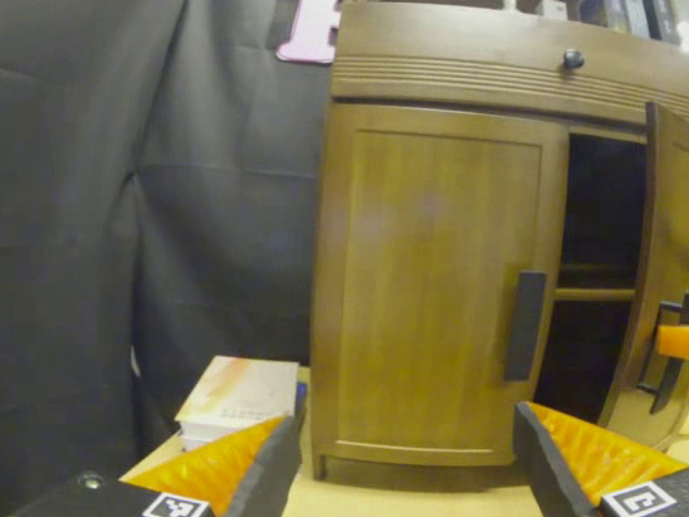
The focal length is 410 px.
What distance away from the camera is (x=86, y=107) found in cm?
75.3

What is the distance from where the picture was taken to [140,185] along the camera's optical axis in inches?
38.37

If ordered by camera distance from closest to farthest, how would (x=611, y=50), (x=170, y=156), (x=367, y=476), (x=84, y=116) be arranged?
(x=611, y=50), (x=367, y=476), (x=84, y=116), (x=170, y=156)

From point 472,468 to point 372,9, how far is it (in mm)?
847

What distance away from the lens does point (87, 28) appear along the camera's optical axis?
685 mm

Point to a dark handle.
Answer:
(524, 327)

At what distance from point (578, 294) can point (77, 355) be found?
39.48 inches

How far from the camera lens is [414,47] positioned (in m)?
0.419

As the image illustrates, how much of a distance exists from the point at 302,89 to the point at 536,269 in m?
0.857

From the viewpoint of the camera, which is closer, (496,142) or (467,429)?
(496,142)

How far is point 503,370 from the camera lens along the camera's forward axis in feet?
1.529

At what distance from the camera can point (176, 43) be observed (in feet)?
3.129

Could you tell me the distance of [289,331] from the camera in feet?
3.478

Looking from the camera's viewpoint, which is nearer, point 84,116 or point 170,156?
point 84,116

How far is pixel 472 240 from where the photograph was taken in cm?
44.5

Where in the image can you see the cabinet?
[524, 61]

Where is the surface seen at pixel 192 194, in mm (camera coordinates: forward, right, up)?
(1000, -405, 182)

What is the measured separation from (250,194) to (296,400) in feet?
1.985

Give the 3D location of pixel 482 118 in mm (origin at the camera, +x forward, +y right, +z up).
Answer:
(418, 157, 182)
